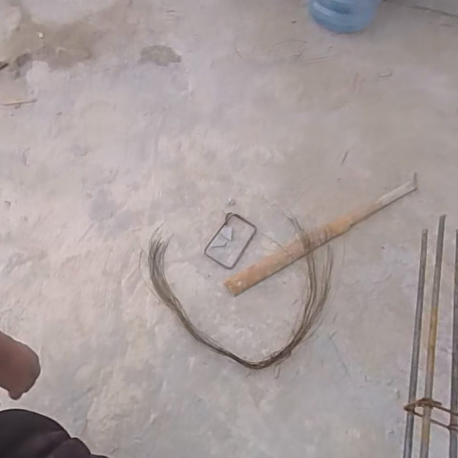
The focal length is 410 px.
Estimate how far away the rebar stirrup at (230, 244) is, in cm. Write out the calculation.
Endpoints: (245, 218), (216, 263)
Actual span ≈ 13.4 cm
Span in the image = √((245 - 216)² + (263 - 218)²) = 54 px
Depth = focal length · actual span / span in the image = 410 · 13.4 / 54 = 101.7 cm
